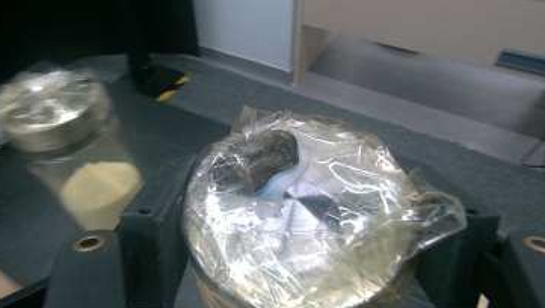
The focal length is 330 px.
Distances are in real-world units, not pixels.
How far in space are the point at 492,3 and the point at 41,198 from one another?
1.500 meters

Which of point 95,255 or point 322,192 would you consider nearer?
point 95,255

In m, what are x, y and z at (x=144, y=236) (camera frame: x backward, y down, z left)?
(-0.073, 0.019, 0.029)

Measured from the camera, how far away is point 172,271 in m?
0.082

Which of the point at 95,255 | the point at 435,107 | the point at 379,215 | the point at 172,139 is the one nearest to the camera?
the point at 95,255

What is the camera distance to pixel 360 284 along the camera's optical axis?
7.4 cm

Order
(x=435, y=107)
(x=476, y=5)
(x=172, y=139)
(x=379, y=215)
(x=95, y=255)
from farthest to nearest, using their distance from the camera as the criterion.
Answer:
(x=435, y=107) > (x=476, y=5) > (x=172, y=139) > (x=379, y=215) > (x=95, y=255)

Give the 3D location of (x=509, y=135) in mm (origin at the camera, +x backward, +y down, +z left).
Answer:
(-1616, -91, -1145)

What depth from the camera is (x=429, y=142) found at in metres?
1.514

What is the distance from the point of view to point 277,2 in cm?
158.4

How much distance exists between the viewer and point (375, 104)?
5.776ft

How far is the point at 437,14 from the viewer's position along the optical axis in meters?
1.318

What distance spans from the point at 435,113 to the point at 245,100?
98.9 centimetres

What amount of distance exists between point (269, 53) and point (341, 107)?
50.8 cm

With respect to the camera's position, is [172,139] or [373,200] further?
[172,139]

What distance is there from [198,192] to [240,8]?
1777 mm

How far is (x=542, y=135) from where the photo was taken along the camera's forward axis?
1.614m

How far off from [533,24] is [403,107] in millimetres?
642

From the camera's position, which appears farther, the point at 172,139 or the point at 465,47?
the point at 465,47

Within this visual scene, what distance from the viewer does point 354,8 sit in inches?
57.59

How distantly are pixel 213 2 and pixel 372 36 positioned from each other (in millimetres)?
843

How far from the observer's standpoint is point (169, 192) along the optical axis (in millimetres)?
84

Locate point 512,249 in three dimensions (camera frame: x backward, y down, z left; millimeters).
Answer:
(-67, 19, -48)
